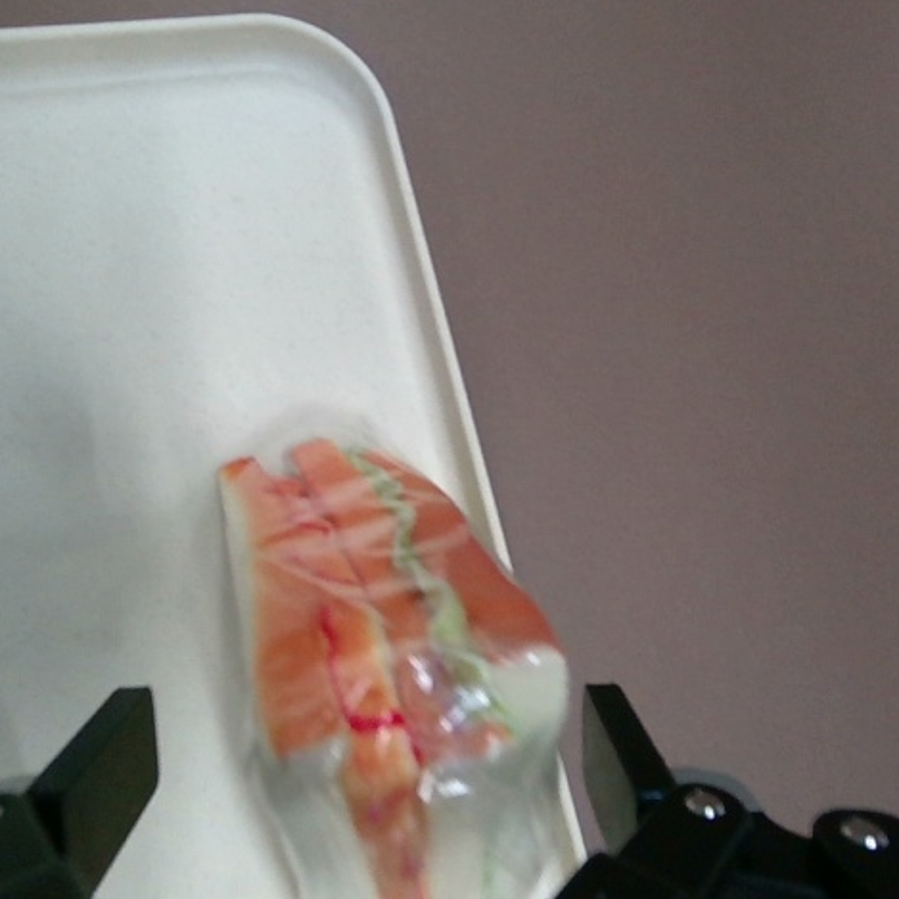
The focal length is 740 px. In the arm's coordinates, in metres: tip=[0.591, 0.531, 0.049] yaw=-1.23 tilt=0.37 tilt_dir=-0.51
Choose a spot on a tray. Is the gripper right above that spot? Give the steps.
Tray: pixel (110, 252)
Spot straight below the gripper: (376, 693)
Gap right in the image ≈ -0.061 m
Gap up in the image ≈ 0.111 m
Image right, in the arm's axes = (cos(yaw), sin(yaw)) = (cos(-1.23), sin(-1.23)) = (0.334, -0.942)
Image up, in the arm's axes = (-sin(yaw), cos(yaw)) = (0.942, 0.334)
Move = gap right * image right + gap up * image up = -0.061 * (0.334, -0.942) + 0.111 * (0.942, 0.334) = (0.084, 0.095) m
Target = tip + move = (0.591, 0.531) + (0.084, 0.095) = (0.675, 0.626) m
Length of the move = sqrt(0.084^2 + 0.095^2) = 0.127 m
Lined up (within 0.02 m)? 0.127 >= 0.02, so no
